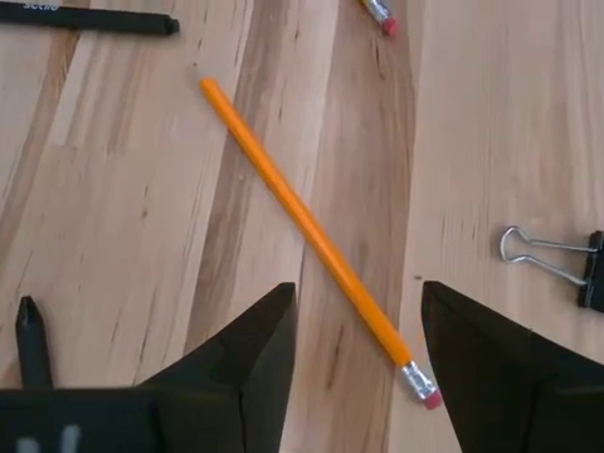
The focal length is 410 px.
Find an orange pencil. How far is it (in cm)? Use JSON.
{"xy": [312, 239], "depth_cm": 17.4}
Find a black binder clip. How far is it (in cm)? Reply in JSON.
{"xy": [603, 272], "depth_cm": 16.3}
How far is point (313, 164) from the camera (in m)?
0.186
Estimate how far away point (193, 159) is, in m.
0.189
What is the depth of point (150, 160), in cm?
18.9
